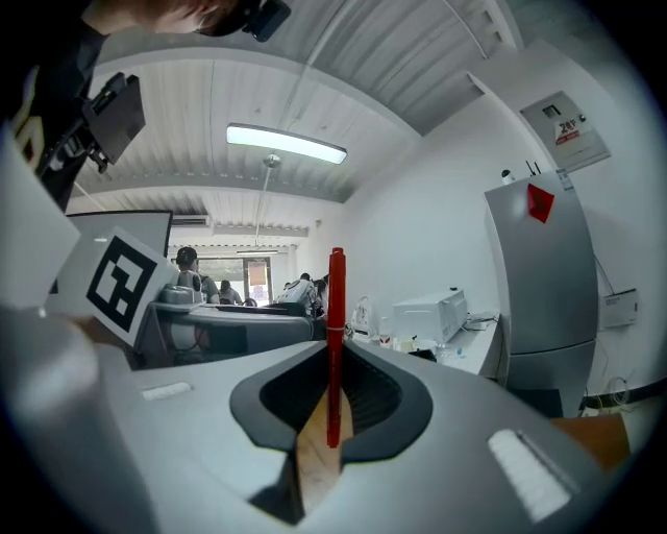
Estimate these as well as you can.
extra camera distance the point at (223, 239) compared to the point at (273, 204) (metres): 1.03
which farther the point at (223, 149) or the point at (221, 224): point at (221, 224)
distance the point at (221, 224) to the point at (223, 149) (metres): 2.18
camera proximity the point at (362, 231) vs the point at (474, 278): point at (474, 278)
the point at (212, 188) camera depth (metres): 1.69
the point at (362, 231)–the point at (212, 188) distance (metres): 2.22
